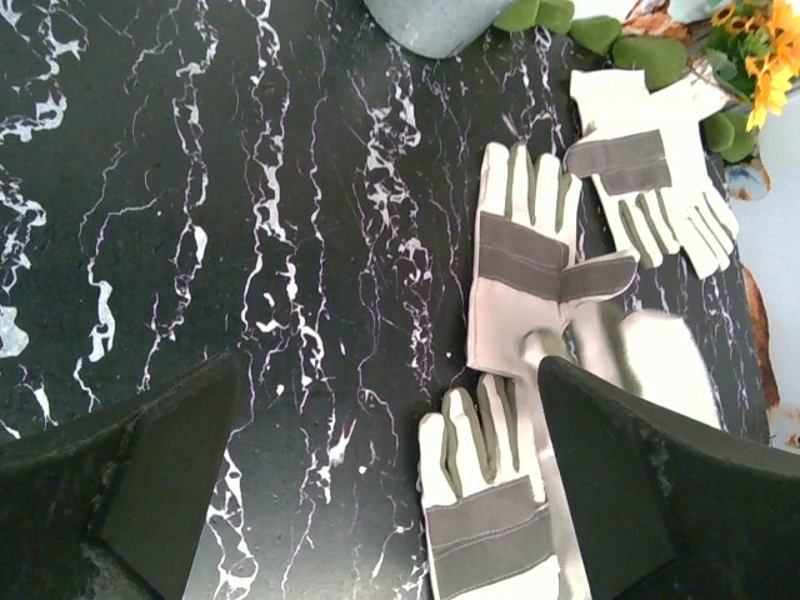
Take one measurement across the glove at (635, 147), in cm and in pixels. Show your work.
Physical span ≈ 24.3 cm
Opposite edges: (611, 71), (670, 253)
Apparent span = sqrt((670 - 611)^2 + (253 - 71)^2) = 191 px
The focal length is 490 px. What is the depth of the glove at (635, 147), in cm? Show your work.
Distance = focal length * physical span / apparent span = 490 * 24.3 / 191 = 62.3 cm
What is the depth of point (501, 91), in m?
0.541
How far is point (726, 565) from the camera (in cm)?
6.7
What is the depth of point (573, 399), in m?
0.123
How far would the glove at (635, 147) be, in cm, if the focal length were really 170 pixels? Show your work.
Distance = focal length * physical span / apparent span = 170 * 24.3 / 191 = 21.6 cm
